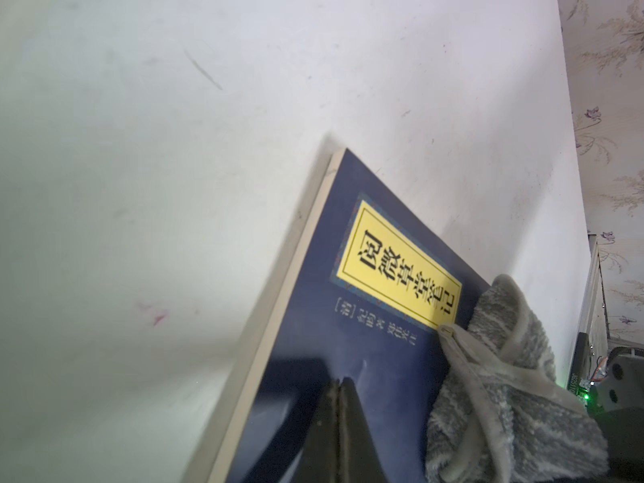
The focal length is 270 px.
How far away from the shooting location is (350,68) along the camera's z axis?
4.31 inches

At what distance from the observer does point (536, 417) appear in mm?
120

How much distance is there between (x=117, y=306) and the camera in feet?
0.222

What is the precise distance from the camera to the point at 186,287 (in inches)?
3.01

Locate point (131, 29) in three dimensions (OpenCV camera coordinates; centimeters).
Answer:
(-4.5, -4.7, 6.7)

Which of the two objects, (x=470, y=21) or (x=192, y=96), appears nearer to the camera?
(x=192, y=96)

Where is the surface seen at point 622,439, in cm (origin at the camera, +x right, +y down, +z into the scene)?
(14.2, 8.8, 11.8)

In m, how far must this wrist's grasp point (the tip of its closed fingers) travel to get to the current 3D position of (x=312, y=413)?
0.012

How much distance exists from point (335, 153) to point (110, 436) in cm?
9.9

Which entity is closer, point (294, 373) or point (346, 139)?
point (294, 373)

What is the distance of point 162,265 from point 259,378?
0.135 ft

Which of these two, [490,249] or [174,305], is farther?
[490,249]

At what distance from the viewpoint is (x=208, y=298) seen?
8.0cm

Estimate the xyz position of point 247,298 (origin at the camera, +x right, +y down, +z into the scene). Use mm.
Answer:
(-23, 17, 87)

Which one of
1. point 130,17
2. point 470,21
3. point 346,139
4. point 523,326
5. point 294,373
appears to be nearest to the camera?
point 130,17

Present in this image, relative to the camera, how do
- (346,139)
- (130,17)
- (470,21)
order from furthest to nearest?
(470,21) → (346,139) → (130,17)

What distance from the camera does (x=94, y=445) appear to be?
0.216ft

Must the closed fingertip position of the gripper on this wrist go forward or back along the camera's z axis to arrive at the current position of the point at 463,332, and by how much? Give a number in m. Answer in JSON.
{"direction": "forward", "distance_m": 0.041}

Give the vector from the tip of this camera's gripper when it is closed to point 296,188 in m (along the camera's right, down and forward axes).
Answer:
(-0.016, -0.067, 0.001)

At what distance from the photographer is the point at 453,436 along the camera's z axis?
0.124m

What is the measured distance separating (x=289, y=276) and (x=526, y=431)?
0.132 m

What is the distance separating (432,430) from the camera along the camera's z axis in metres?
0.130

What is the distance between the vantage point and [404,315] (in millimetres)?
121

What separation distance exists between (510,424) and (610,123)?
0.561 meters

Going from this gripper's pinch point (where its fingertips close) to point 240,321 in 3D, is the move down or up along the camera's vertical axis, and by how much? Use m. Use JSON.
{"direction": "up", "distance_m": 0.026}

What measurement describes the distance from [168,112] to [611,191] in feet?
2.284

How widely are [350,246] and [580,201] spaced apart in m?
0.537
